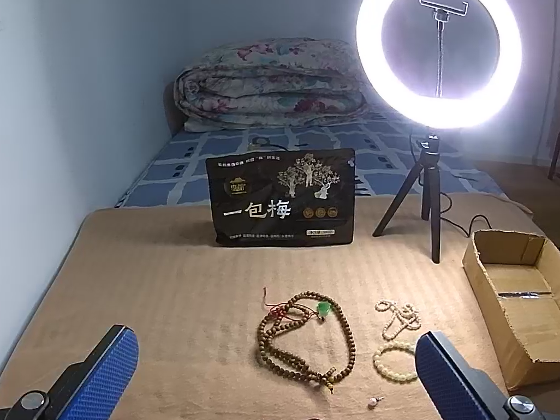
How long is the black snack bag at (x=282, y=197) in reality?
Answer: 0.234 meters
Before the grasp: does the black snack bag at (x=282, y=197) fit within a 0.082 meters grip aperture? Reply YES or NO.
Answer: NO
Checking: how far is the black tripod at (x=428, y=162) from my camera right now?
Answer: 0.490 meters
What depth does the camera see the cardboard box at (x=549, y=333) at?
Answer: 0.344 meters
